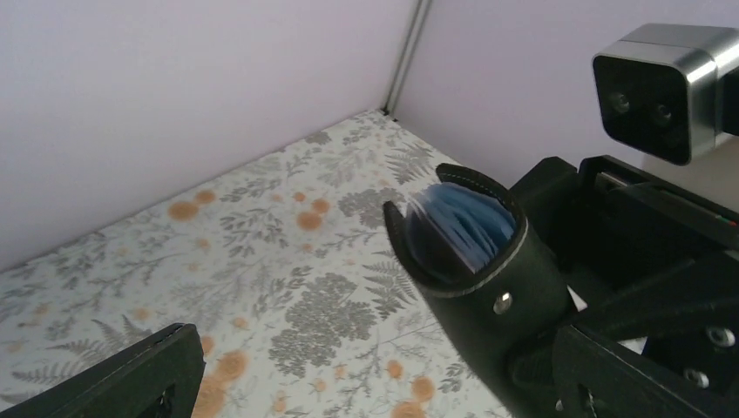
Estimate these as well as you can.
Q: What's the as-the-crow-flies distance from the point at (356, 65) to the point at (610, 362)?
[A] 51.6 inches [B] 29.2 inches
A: B
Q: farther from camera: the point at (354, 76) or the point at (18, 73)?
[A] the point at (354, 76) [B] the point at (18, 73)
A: A
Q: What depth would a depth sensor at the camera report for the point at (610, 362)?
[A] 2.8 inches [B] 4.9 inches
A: A
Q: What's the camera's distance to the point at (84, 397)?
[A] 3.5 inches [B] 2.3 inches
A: B
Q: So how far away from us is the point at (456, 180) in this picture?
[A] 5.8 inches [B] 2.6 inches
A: A
